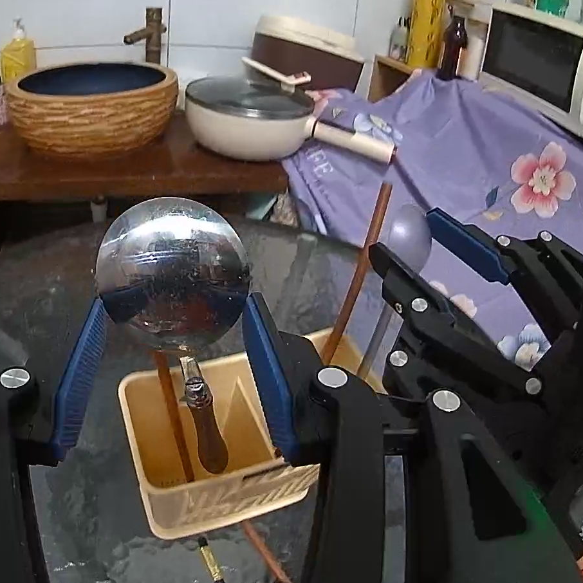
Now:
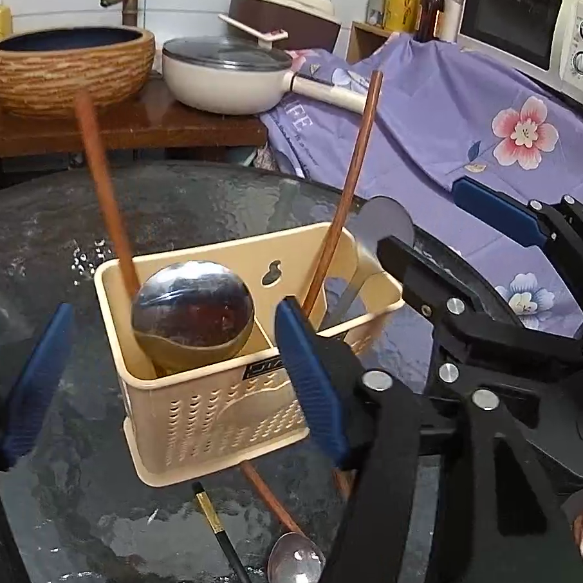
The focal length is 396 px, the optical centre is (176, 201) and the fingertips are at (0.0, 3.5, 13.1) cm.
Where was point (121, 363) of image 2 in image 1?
[136, 452]
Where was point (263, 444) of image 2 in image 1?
[261, 505]
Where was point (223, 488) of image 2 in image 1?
[223, 542]
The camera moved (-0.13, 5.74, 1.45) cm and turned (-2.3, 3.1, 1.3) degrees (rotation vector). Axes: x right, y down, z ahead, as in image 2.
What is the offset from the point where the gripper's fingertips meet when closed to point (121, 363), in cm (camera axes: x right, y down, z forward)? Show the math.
Match in image 1: (136, 452)
Lens distortion: too large to triangulate
Estimated depth: about 13.7 cm
Right of the camera: about -2.0 cm
Down from the camera: about 6.0 cm
Offset = (right, down, depth) - fingertips = (-2.0, 6.0, 13.7) - (0.0, 3.5, 13.1) = (-2.0, 2.5, 0.6) cm
Is that point where the fingertips would close? no
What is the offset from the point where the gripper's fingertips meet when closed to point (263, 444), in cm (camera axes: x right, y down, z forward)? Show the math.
Match in image 1: (261, 505)
Lens distortion: too large to triangulate
Estimated depth: about 23.6 cm
Right of the camera: about 6.2 cm
Down from the camera: about 17.1 cm
Offset = (right, down, depth) - fingertips = (6.2, 17.1, 23.6) - (0.0, 3.5, 13.1) = (6.2, 13.6, 10.5) cm
Is that point where the fingertips would close? no
